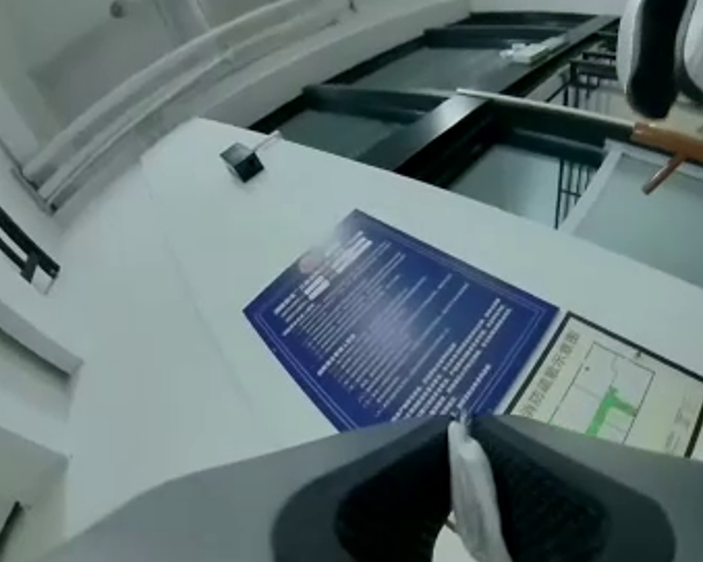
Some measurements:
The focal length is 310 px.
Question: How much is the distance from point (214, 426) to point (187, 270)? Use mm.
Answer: 454

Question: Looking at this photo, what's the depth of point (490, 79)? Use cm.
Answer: 146

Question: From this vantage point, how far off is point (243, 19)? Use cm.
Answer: 238

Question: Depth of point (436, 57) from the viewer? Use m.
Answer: 2.80

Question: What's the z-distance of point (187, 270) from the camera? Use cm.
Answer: 83

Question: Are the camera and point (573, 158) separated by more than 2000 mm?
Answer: No

